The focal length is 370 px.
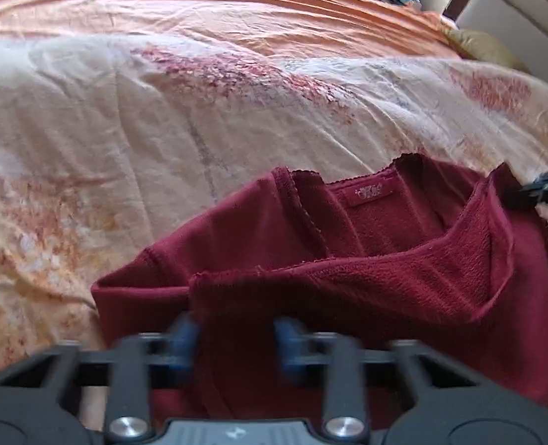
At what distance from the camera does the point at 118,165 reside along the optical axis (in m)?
0.206

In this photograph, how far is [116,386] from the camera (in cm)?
7.1

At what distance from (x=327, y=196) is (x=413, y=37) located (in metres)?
1.212

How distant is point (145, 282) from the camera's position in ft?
0.526

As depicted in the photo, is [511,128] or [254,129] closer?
[254,129]

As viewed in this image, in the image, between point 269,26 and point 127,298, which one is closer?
point 127,298

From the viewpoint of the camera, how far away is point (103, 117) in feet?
0.693

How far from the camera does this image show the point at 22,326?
0.132m

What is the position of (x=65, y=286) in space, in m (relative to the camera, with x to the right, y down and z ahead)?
(-0.098, 0.030, 0.154)

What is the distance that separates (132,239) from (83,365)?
115 mm

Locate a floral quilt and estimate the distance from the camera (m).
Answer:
(34, 164), 0.174 m

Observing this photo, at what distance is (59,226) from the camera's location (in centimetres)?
16.9

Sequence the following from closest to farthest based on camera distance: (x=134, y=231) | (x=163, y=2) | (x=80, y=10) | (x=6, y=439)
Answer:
(x=6, y=439) → (x=134, y=231) → (x=80, y=10) → (x=163, y=2)

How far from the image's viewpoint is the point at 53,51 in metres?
0.220

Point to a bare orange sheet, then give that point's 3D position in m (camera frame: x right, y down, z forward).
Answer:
(159,5), at (-0.231, -0.465, 0.660)

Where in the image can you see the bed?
[541, 35]

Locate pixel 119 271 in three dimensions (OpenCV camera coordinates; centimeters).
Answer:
(-7.1, 2.3, 16.0)

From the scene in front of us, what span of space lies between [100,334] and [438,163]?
0.311 m

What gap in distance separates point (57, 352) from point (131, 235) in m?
0.113

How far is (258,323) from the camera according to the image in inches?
5.96
